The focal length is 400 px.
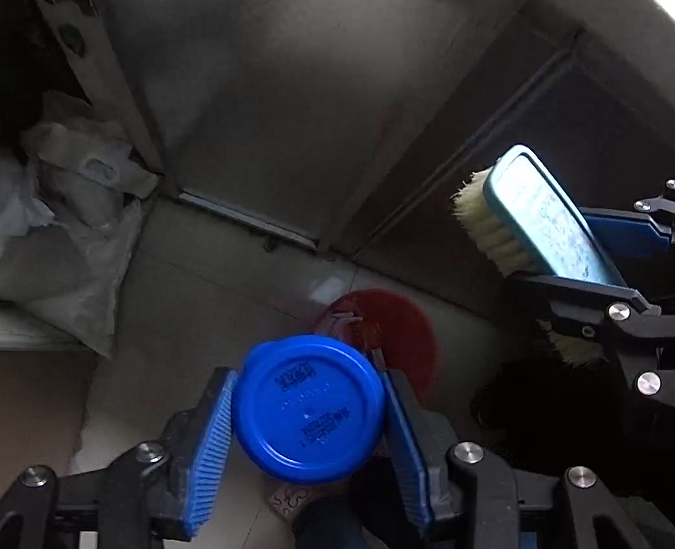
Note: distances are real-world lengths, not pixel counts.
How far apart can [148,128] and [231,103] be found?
0.20 m

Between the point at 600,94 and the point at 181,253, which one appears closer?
the point at 600,94

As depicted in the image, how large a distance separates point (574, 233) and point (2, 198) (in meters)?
0.58

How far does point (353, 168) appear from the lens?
0.47 m

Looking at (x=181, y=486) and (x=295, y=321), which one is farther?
(x=295, y=321)

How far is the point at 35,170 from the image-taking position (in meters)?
0.43

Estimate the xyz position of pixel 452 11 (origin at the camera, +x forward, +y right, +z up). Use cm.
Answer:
(20.6, 7.8, 17.0)

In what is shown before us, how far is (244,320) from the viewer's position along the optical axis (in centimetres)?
81.0

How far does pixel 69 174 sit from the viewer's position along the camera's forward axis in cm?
50.5

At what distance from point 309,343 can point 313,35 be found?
0.27 meters

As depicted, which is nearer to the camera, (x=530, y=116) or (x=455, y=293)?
(x=530, y=116)

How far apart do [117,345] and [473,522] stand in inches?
33.50

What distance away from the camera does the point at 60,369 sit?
1.820ft

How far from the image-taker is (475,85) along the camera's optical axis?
0.876ft

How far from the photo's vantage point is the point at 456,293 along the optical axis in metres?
0.78

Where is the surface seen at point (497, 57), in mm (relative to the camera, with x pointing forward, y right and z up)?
(232, 116, 152)

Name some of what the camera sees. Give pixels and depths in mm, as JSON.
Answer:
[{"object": "red disc", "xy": [397, 326], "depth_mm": 693}, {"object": "blue lid", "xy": [309, 409], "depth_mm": 102}]

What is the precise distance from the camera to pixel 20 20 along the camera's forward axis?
0.28m
